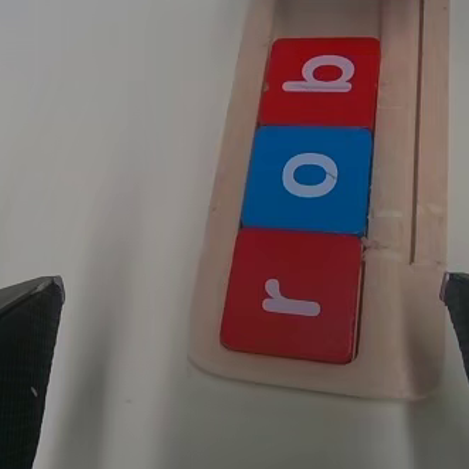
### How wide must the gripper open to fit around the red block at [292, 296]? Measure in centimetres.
2.8

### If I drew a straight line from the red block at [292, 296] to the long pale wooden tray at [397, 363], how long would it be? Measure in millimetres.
26

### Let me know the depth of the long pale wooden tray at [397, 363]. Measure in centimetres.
11.9

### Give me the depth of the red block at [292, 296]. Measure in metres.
0.121

